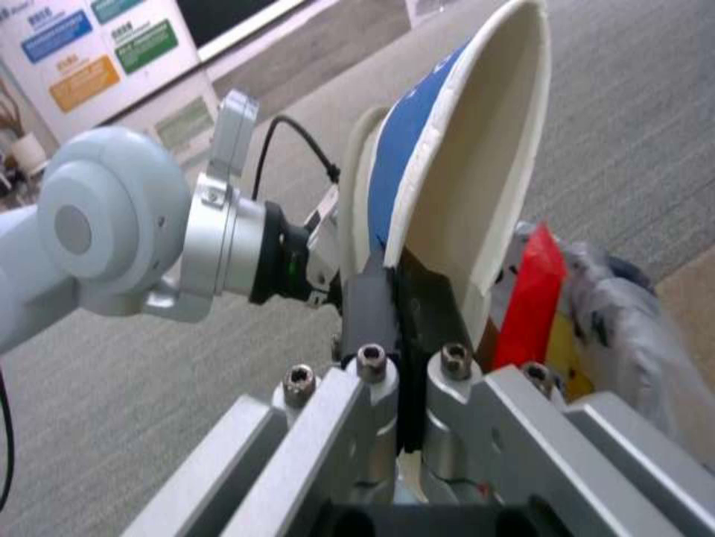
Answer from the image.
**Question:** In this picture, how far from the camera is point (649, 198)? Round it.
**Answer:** 74 cm

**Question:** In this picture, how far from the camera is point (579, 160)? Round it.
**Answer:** 91 cm

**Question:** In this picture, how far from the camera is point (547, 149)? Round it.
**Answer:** 97 cm

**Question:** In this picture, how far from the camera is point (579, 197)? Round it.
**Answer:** 83 cm

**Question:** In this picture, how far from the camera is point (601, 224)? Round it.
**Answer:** 75 cm

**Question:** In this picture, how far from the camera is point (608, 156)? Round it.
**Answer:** 87 cm

